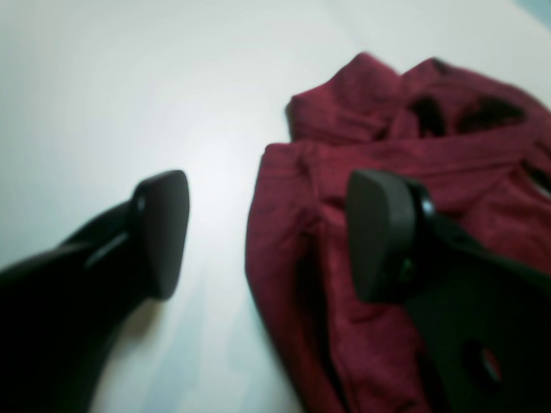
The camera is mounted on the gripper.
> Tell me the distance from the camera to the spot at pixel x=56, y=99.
~149mm
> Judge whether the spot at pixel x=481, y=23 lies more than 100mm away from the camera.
yes
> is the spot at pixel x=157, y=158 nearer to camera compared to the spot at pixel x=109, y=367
no
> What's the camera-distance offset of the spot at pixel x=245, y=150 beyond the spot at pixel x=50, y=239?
~41mm
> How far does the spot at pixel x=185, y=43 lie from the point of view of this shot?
~182mm
